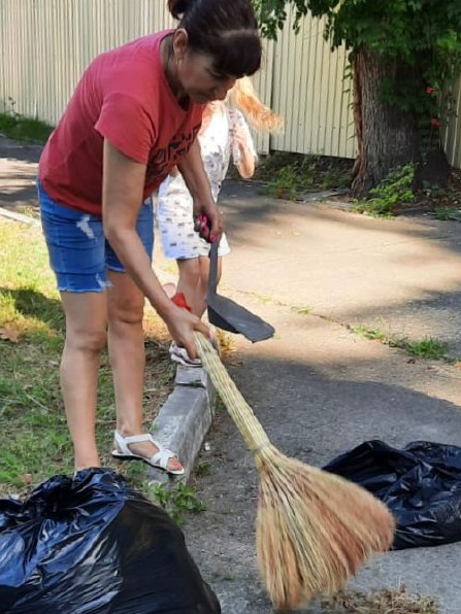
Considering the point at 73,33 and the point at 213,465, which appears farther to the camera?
the point at 73,33

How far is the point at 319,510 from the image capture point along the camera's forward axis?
256 centimetres

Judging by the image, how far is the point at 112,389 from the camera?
4326mm

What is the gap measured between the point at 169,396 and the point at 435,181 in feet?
19.4

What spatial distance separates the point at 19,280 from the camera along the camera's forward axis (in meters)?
5.89

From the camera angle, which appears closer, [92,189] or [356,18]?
[92,189]

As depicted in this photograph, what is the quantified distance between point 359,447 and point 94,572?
4.83ft

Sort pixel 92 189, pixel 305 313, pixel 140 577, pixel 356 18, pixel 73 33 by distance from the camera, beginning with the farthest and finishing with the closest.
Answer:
1. pixel 73 33
2. pixel 356 18
3. pixel 305 313
4. pixel 92 189
5. pixel 140 577

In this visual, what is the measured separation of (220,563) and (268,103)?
363 inches

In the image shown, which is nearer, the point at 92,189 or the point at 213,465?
the point at 92,189

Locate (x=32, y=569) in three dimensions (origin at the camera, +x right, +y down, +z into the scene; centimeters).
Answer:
(-50, 66, 225)

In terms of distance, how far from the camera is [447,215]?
8534 mm

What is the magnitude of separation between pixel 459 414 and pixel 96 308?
2038mm

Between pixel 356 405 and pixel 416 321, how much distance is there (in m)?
1.44

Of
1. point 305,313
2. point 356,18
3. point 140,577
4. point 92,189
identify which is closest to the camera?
point 140,577

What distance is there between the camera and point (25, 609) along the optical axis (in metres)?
2.20

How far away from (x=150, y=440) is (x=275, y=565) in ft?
3.29

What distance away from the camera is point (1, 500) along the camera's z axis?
2.57 metres

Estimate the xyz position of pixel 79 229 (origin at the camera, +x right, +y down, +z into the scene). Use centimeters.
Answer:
(-53, -27, 309)

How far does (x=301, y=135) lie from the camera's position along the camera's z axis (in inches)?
438

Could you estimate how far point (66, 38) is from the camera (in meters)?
14.8

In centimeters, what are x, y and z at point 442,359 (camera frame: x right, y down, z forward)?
(124, 30, 509)

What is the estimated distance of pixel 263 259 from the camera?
7.32 meters
